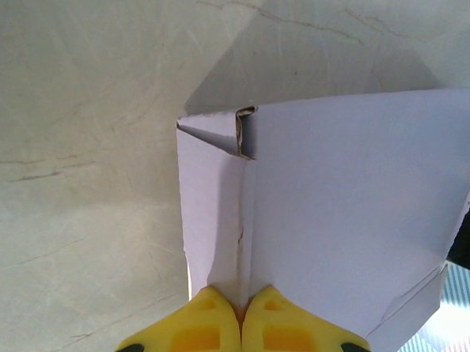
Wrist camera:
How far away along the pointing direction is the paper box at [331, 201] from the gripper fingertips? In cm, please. 1.9 centimetres
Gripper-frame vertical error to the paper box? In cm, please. up 2.6 centimetres
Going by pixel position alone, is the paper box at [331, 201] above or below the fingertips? above
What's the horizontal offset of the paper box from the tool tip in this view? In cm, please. right 2.9 centimetres
